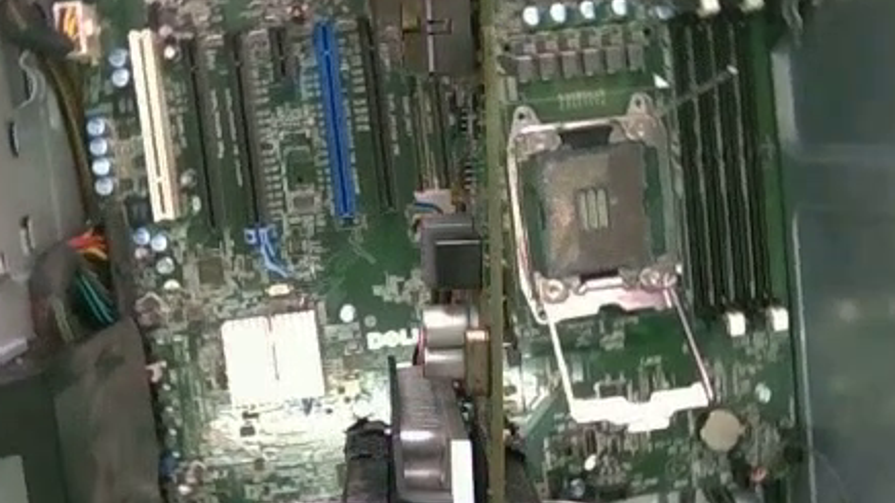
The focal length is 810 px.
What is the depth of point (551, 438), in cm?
38.5
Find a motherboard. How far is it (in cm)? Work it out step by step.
Pixel: (276, 152)
Opposite edges: (111, 247), (774, 168)
Span in pixels = sqrt((774 - 111)^2 + (247 - 168)^2) = 668 px
Physical span ≈ 30.9 cm
Depth = focal length * physical span / span in pixels = 810 * 30.9 / 668 = 37.5 cm
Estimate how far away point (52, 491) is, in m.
0.264
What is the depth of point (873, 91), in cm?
29.8
